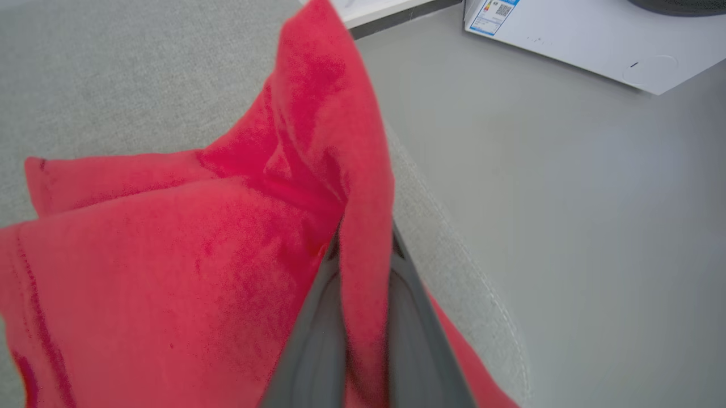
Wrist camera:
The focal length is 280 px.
1. What is the distance between the camera and the point at (119, 130)?
About 0.176 m.
2. Depth reading at the point at (83, 43)?
About 0.197 m.
3. Work out how far the point at (189, 87) is from the camera's viewpoint.
About 0.198 m.
4. camera to the point at (114, 109) distance pls
About 0.181 m.
